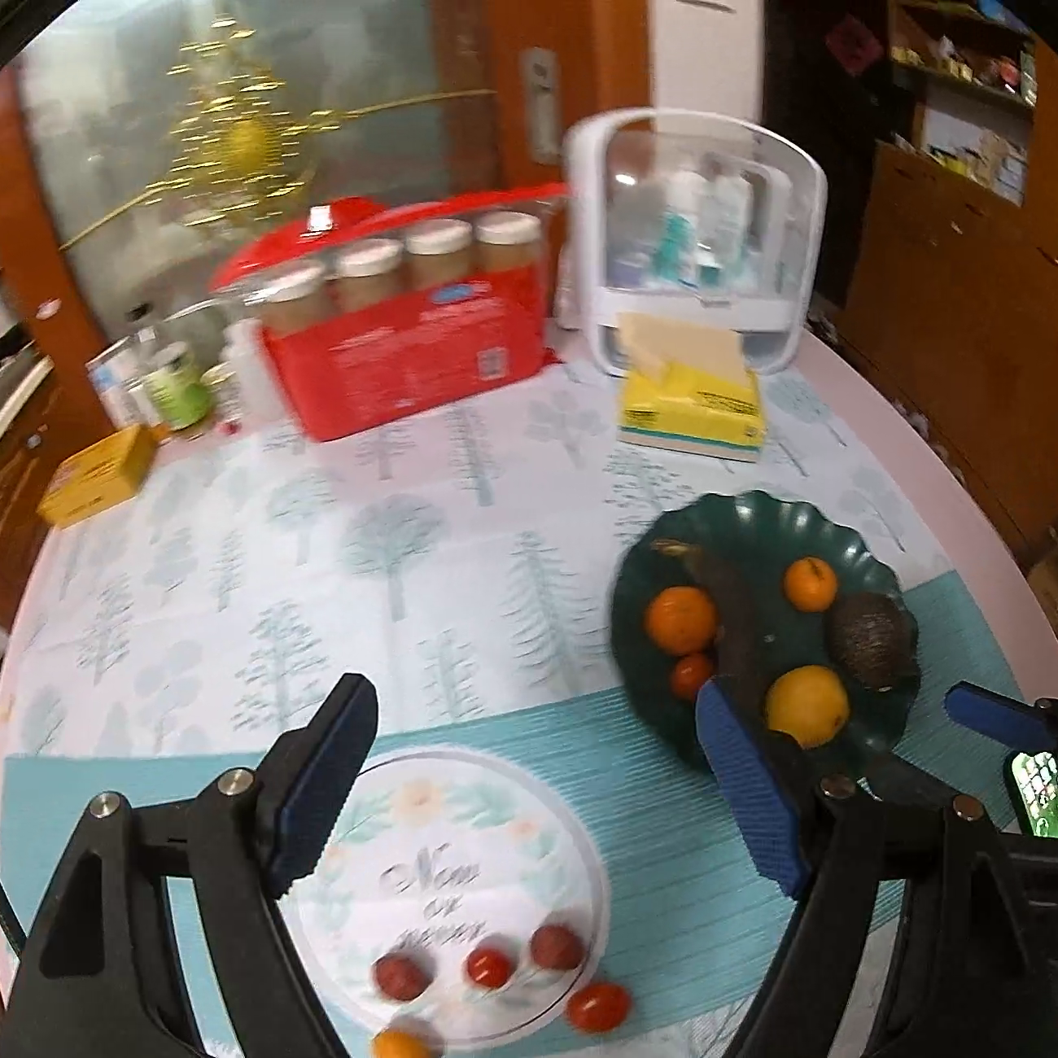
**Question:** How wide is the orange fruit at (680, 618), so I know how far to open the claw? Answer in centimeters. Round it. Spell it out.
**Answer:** Five centimetres.

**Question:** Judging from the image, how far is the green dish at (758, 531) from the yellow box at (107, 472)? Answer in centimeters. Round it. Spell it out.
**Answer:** Seventy centimetres.

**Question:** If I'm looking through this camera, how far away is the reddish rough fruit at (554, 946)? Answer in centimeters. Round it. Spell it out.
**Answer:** Twenty centimetres.

